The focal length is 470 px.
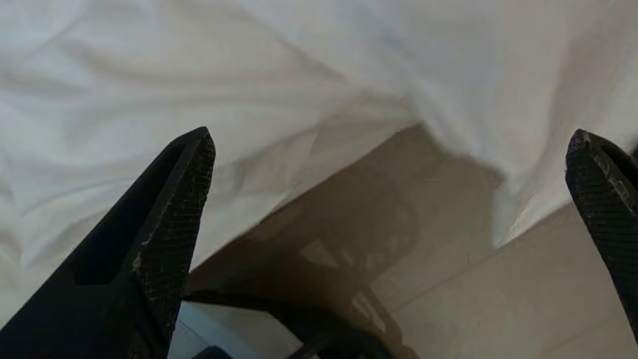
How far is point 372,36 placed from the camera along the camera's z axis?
0.274 m

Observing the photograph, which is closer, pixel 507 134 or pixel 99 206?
pixel 507 134

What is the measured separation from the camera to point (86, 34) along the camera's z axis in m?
0.325

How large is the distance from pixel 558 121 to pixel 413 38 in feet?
0.326

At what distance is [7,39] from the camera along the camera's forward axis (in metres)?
0.351

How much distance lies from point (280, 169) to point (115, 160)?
11.0cm

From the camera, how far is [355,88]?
1.039 feet

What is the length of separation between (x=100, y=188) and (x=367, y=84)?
0.197m

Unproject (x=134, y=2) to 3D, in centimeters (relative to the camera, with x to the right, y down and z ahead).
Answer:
(-12.1, -11.7, 31.9)

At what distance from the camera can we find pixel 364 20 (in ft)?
0.885

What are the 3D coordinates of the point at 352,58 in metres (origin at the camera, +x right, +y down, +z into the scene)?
(0.021, -0.077, 0.298)

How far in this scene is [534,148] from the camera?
26.5 centimetres

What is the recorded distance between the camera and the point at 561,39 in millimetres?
241

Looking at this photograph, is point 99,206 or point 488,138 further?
point 99,206

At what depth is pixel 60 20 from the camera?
332mm

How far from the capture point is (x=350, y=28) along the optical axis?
11.04 inches

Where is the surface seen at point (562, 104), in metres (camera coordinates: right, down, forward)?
(0.142, -0.044, 0.265)

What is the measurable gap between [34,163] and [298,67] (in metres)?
0.202

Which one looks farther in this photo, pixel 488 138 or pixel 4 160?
pixel 4 160

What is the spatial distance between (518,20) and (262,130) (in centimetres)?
17.8

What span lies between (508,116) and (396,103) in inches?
2.94
